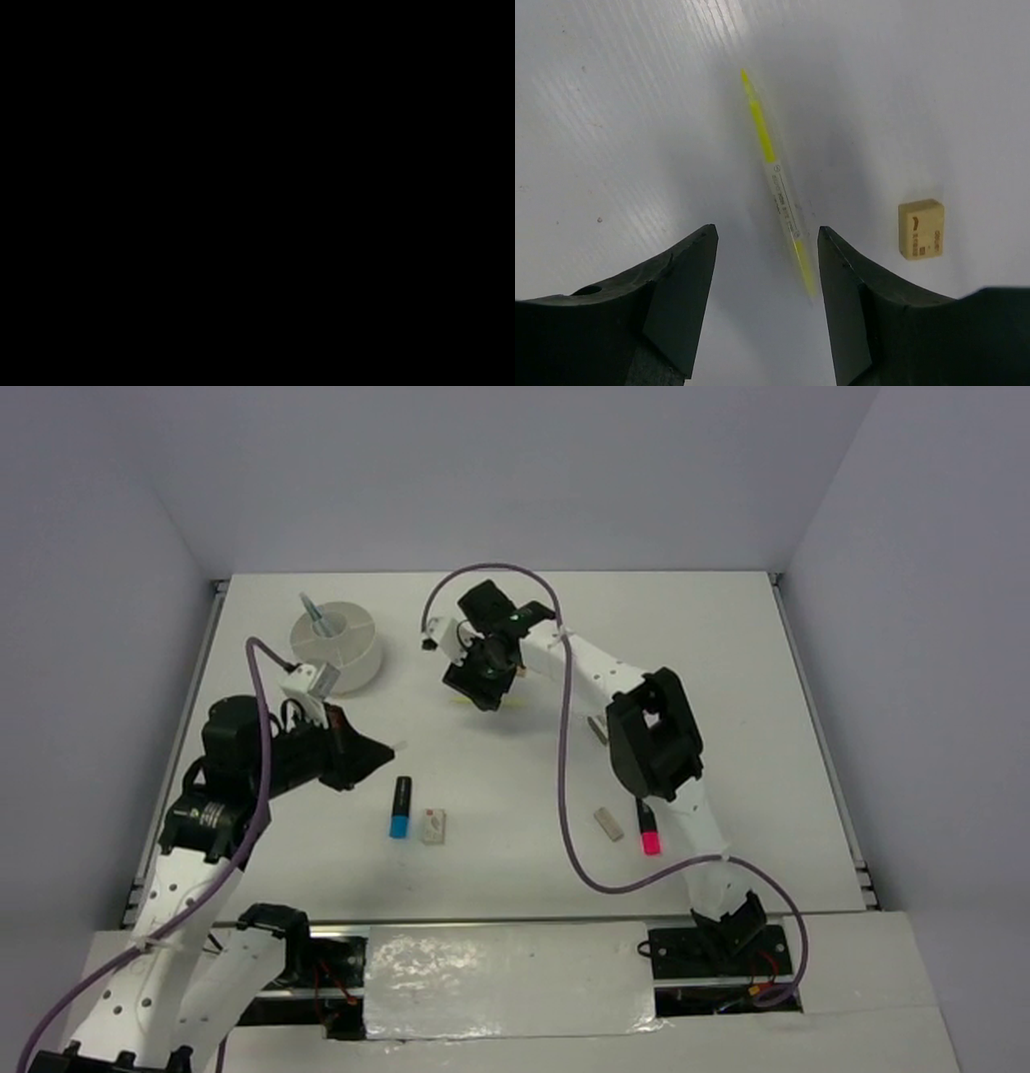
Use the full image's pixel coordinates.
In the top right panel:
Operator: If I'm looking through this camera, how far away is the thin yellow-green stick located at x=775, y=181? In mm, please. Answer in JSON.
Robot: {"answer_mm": 175}
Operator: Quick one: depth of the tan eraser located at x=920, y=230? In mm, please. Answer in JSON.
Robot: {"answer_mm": 180}
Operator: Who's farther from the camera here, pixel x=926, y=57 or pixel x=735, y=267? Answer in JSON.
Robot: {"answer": "pixel x=735, y=267"}
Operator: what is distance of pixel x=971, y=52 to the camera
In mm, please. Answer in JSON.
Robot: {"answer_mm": 154}
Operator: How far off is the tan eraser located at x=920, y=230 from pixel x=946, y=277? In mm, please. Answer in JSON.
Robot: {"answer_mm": 54}
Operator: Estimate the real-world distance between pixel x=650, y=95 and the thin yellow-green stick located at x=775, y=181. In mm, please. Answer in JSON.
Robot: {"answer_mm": 75}
